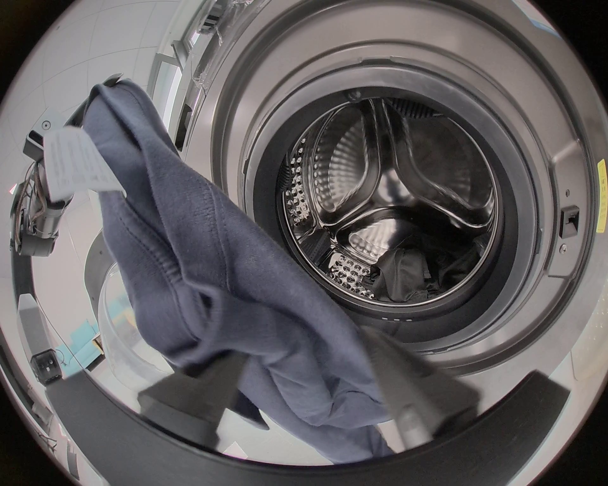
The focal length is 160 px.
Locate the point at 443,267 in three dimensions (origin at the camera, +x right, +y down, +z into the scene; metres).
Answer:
(0.251, 0.046, 0.240)

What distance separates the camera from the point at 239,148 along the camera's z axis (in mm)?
175

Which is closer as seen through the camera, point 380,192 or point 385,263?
point 385,263

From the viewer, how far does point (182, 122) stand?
7.62 inches

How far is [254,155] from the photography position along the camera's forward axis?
159 millimetres

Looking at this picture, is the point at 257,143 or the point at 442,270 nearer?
the point at 257,143

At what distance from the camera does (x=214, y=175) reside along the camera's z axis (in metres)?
0.222

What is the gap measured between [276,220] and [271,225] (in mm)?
16

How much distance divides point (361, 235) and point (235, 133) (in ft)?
1.326

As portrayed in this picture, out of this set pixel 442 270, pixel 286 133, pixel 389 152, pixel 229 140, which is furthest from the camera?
pixel 389 152

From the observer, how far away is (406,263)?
0.860 ft

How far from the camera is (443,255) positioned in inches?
9.69

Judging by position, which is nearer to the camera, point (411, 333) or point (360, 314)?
point (411, 333)

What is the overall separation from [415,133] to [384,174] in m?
0.113

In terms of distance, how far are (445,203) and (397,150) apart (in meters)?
0.157

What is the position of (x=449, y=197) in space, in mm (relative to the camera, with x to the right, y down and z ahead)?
(313, -96, 275)

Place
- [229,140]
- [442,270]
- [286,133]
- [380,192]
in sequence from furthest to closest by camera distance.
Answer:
[380,192] > [442,270] > [229,140] > [286,133]

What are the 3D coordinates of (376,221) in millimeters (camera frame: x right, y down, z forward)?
(191, -54, 415)

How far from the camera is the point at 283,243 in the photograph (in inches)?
11.24

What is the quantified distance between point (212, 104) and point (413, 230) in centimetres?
44.0

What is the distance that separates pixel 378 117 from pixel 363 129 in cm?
4.5

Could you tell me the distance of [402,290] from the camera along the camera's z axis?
251mm

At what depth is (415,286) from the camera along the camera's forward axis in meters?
0.247
